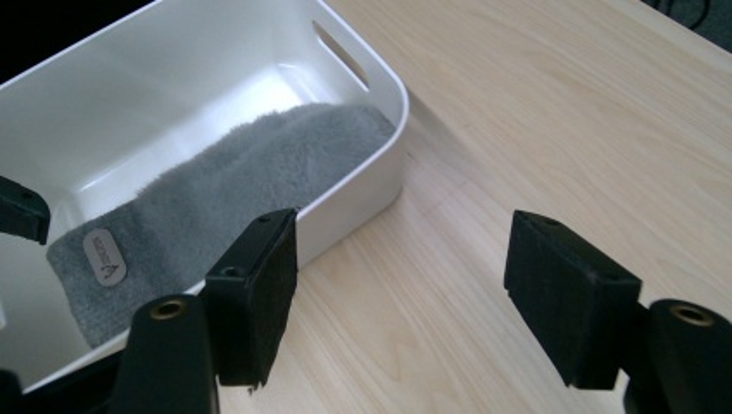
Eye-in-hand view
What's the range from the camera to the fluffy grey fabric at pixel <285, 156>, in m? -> 0.241
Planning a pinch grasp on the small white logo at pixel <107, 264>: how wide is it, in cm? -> 1.7
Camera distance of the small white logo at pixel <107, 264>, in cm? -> 21.9
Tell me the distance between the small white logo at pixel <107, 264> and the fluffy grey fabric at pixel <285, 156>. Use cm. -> 12.3
